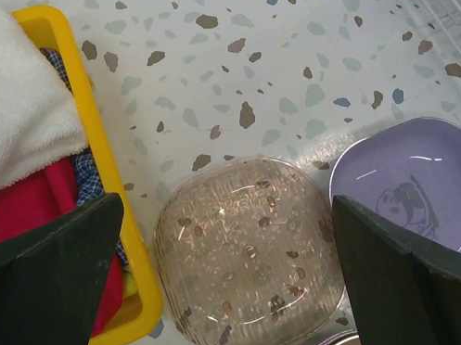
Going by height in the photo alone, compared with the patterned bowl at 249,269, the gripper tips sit higher.
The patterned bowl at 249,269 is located 166mm from the end effector's fingertips.
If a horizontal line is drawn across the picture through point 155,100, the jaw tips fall below it.
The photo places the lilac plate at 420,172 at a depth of 325mm.
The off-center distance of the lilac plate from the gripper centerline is 167mm right.
